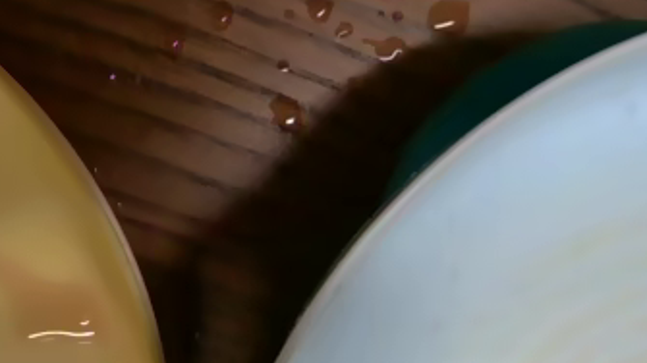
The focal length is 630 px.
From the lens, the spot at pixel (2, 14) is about 11.8 centimeters away.
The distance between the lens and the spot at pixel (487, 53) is 13.9 centimeters.
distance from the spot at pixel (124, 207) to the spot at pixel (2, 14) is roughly 4.5 centimeters
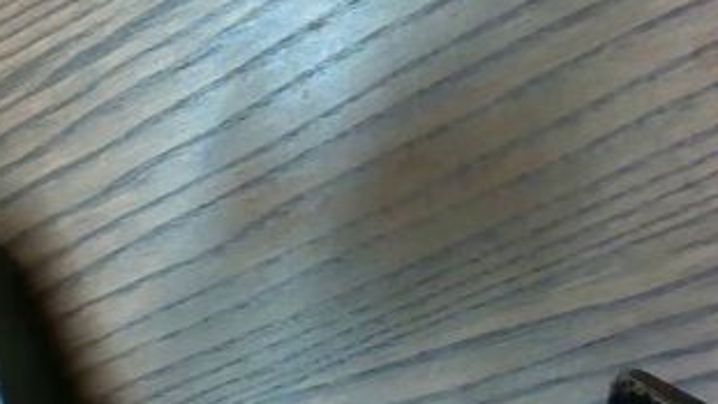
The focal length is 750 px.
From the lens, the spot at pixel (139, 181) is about 21.1 centimeters away.
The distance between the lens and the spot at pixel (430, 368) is 21.9 centimeters.
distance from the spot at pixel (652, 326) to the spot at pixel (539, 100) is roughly 6.7 centimeters
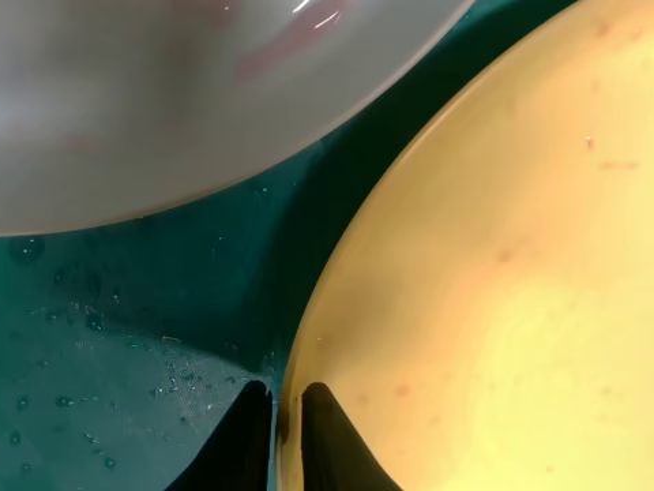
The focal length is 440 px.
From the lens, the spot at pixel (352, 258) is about 9.7 centimeters away.
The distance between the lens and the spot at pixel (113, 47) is 7.6 centimeters.
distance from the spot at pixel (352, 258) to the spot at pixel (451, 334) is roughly 3.1 centimeters
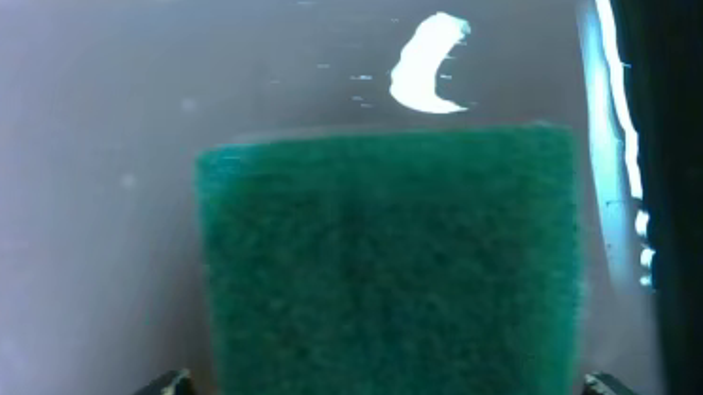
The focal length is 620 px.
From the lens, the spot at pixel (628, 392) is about 8.2 centimeters away.
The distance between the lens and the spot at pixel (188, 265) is 11.6 centimeters.
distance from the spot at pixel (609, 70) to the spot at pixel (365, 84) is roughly 4.7 centimeters
